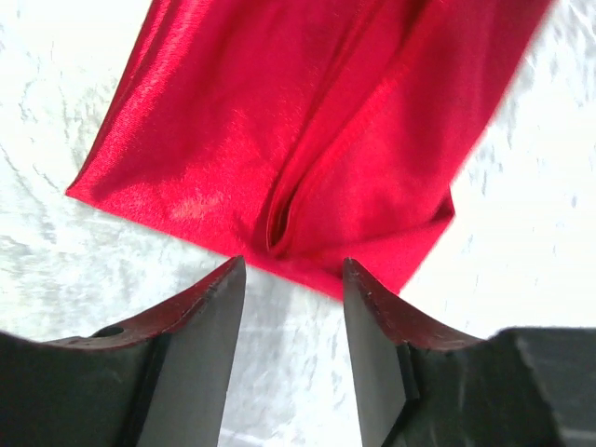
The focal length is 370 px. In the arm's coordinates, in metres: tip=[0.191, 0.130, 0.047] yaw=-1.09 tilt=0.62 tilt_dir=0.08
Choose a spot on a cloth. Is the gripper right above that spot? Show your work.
Cloth: pixel (307, 121)
Where the gripper would land: (277, 239)
Error right in the picture ~ 0.016 m
Error up in the picture ~ 0.055 m
Picture right, in the arm's axes = (cos(yaw), sin(yaw)) = (cos(-1.09), sin(-1.09)) = (0.462, -0.887)
Picture up, in the arm's axes = (-sin(yaw), cos(yaw)) = (0.887, 0.462)
Move = error right * picture right + error up * picture up = 0.016 * (0.462, -0.887) + 0.055 * (0.887, 0.462) = (0.056, 0.011) m
Goal = tip + move = (0.191, 0.130) + (0.056, 0.011) = (0.247, 0.141) m
Length of the move = sqrt(0.056**2 + 0.011**2) = 0.057 m
Lined up (within 0.02 m)? 0.057 >= 0.02, so no
